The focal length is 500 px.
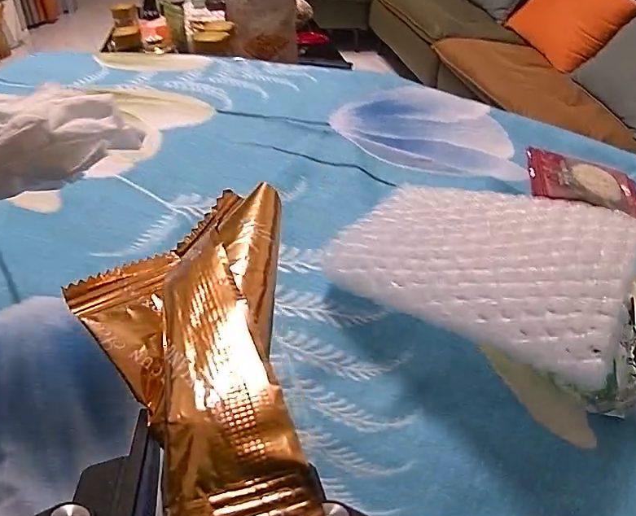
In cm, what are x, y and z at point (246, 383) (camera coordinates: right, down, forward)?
(-1.1, 2.0, 7.7)

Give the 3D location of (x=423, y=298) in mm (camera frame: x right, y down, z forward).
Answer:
(36, 13, 168)

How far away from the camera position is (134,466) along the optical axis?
8.4 centimetres

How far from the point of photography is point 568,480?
14.9 centimetres

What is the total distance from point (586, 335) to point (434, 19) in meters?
1.862

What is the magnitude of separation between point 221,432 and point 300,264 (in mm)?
146

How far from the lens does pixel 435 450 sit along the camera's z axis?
156 millimetres

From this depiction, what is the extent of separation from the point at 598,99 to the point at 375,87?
131.3 centimetres

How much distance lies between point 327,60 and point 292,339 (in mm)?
1134

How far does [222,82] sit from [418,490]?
12.19 inches

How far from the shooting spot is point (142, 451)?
0.088m

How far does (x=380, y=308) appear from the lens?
7.88 inches

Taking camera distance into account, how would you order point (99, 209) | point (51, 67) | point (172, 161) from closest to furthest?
point (99, 209) < point (172, 161) < point (51, 67)

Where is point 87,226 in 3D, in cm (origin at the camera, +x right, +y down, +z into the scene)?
(-11.1, -1.7, 22.5)

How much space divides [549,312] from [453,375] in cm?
5.0

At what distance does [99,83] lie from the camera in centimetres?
35.7

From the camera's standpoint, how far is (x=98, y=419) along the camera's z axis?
5.97 inches

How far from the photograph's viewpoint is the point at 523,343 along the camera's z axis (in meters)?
0.141

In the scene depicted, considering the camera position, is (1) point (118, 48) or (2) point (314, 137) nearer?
(2) point (314, 137)

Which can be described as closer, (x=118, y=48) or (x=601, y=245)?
(x=601, y=245)

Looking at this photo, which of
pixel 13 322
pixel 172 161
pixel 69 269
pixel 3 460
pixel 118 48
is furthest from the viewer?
pixel 118 48

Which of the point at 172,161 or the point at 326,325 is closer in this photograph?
the point at 326,325

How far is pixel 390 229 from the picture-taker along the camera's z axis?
20.3 cm
